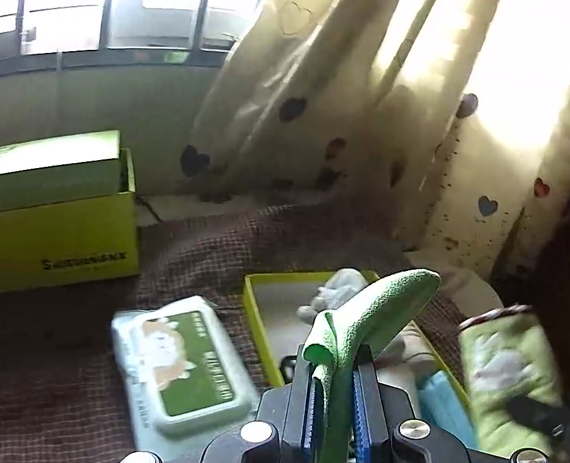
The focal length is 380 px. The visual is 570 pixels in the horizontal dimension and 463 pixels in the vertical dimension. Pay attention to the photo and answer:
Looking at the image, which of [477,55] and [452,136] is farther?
[452,136]

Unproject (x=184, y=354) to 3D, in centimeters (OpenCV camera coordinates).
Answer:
(-6.9, 8.1, 23.9)

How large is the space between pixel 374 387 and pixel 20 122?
585 mm

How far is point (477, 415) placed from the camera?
0.190 meters

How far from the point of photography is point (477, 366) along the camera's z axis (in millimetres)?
203

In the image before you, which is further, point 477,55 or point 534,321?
point 477,55

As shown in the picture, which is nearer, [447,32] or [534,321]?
[534,321]

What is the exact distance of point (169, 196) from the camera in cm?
57.1

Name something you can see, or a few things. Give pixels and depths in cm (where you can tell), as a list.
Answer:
- yellow-green box [23,223]: 30.5 cm
- yellow-green tray [269,334]
- thin green cloth [368,315]: 11.6 cm

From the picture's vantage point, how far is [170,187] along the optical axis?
0.579 m

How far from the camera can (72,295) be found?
34.6 cm

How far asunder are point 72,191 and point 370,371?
0.323m

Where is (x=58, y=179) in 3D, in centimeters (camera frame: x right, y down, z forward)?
(-21.1, -5.1, 30.5)

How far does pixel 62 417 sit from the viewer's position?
0.234m

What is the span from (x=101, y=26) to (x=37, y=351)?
430 mm

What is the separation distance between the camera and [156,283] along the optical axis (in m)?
0.376

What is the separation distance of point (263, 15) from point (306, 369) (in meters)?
0.529

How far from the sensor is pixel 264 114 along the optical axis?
20.65 inches
